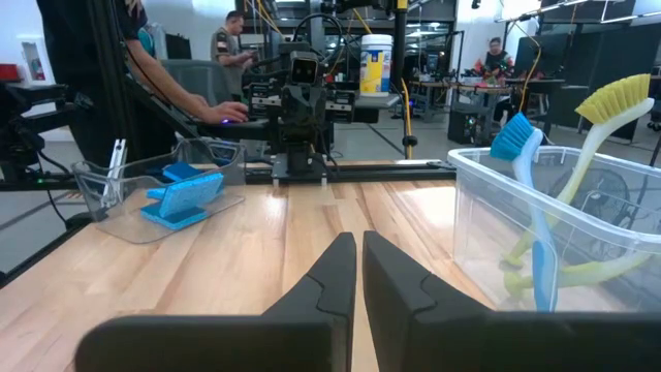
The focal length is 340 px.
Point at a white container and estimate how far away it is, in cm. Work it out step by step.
Location: (377, 42)
Edges: (360, 65), (389, 66)
Size in pixels = √((389 − 360)² + (66 − 65)²) = 29 px
Real size ≈ 10.3 cm
Distance = focal length × real size ÷ size in pixels = 340 × 10.3 ÷ 29 = 120.8 cm
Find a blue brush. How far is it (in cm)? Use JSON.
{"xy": [514, 145], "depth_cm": 40.2}
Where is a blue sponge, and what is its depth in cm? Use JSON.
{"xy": [180, 220], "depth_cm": 54.4}
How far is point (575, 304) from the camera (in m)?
0.270
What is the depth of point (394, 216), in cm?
59.5
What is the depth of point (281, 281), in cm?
41.1
